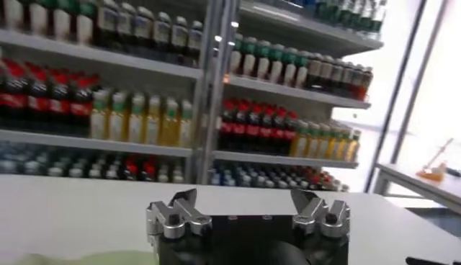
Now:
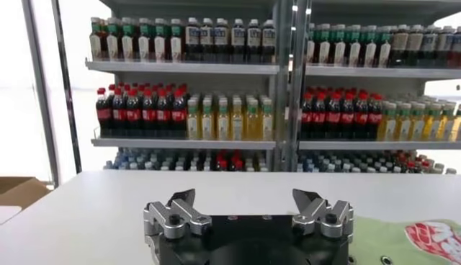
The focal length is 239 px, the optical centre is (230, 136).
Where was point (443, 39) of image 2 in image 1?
[346, 73]
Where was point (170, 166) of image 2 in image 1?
[64, 168]
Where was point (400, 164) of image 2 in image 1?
[308, 179]
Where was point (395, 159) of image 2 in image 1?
[304, 174]
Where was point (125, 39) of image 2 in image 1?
[12, 4]
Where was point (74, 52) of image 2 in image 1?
out of view
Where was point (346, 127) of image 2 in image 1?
[263, 140]
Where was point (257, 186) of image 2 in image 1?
[147, 200]
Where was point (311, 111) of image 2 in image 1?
[231, 121]
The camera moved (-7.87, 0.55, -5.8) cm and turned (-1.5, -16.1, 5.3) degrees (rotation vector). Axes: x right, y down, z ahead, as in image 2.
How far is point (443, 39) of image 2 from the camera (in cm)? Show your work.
In image 1: (346, 73)
Lens distortion: small
Without the rotation = (346, 73) rotated by (1.5, 16.1, -5.3) degrees = (438, 36)
Parallax in x = 438 - 443 = -5 px, too small to triangulate
Depth ≈ 112.2 cm
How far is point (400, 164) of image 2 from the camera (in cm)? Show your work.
In image 1: (308, 179)
Lens distortion: small
Without the rotation = (308, 179) rotated by (1.5, 16.1, -5.3) degrees = (396, 167)
Parallax in x = 396 - 400 = -4 px, too small to triangulate
Depth ≈ 125.5 cm
